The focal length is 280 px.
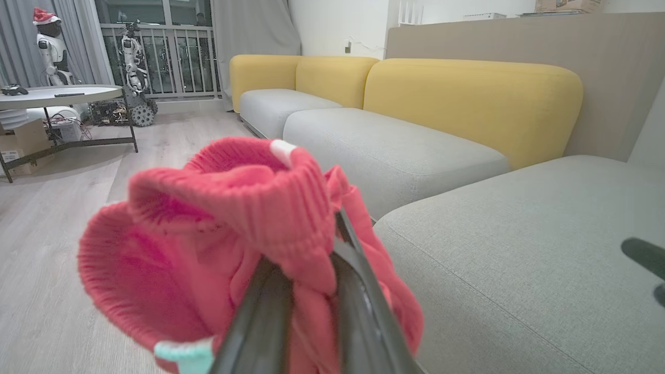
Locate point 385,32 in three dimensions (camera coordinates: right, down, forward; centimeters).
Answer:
(41.7, -122.9, 216.1)

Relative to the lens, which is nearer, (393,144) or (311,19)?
(393,144)

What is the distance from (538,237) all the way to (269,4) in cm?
380.0

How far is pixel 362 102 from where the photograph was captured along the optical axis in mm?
2063

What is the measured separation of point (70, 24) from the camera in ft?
8.198

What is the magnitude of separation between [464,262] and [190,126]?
2842 millimetres

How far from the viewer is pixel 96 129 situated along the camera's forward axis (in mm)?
2525

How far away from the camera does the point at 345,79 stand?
6.962 ft

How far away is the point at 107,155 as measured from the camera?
190.6 centimetres

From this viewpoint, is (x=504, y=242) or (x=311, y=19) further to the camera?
(x=311, y=19)

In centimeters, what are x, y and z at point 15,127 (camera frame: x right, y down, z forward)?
(-185.2, -34.4, 144.3)

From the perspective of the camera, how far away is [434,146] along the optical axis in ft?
3.644

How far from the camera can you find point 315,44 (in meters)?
3.147

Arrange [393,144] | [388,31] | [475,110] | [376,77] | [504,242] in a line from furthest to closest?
[388,31] > [376,77] > [475,110] > [393,144] > [504,242]

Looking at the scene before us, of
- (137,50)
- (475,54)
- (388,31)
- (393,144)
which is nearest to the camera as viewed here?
(393,144)

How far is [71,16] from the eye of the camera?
248.5cm

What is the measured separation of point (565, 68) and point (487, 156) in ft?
1.870

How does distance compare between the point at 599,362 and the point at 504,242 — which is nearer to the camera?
the point at 599,362

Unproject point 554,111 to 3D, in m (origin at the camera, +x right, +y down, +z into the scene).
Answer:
(0.863, -0.294, 1.074)

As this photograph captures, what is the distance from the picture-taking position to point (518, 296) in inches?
17.49

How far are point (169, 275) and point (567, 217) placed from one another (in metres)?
0.778

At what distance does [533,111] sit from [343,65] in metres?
1.437

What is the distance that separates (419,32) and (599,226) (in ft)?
5.642
